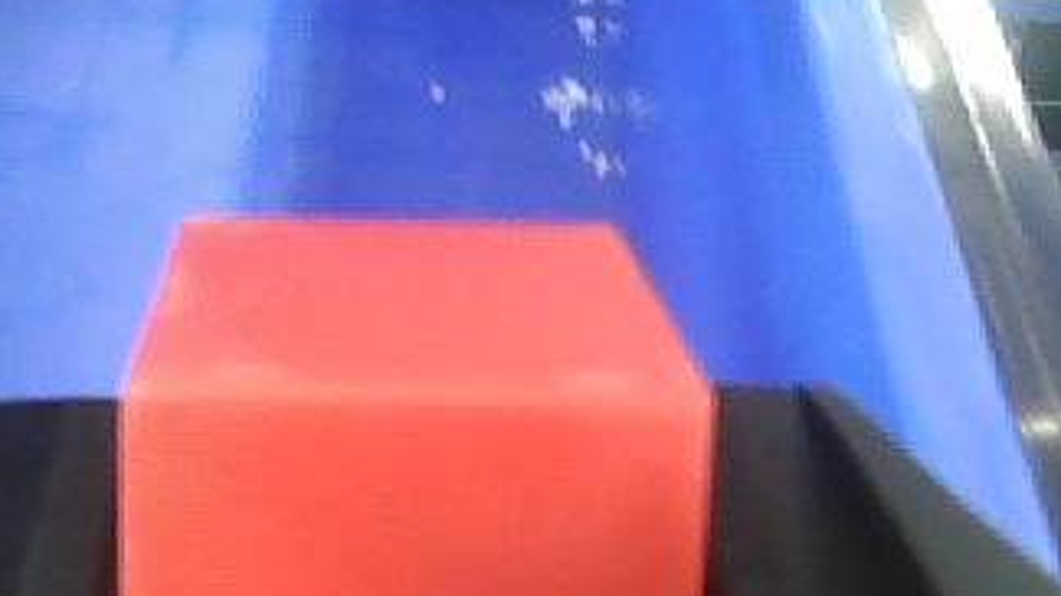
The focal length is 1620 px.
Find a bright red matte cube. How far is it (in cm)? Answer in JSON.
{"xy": [414, 541], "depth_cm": 9.2}
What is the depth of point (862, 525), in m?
0.10
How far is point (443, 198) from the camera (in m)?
0.54
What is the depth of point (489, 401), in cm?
9.1
